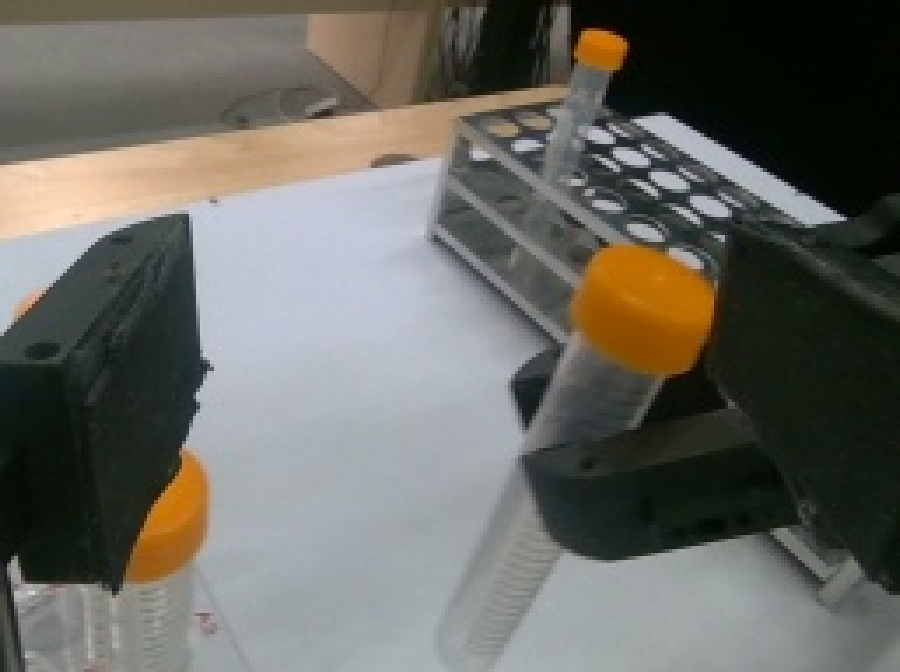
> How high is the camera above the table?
roughly 22.6 centimetres
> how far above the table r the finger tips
roughly 16.3 centimetres
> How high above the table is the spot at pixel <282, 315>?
roughly 0.0 centimetres
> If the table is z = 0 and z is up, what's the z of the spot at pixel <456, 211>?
roughly 2.4 centimetres
